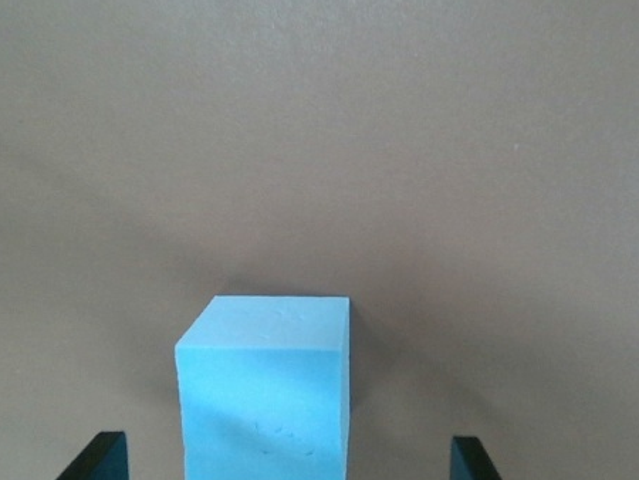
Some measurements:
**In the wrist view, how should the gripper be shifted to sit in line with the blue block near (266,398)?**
1.2 cm to the left, 0.2 cm up.

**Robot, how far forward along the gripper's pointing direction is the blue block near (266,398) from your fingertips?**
3.3 cm.

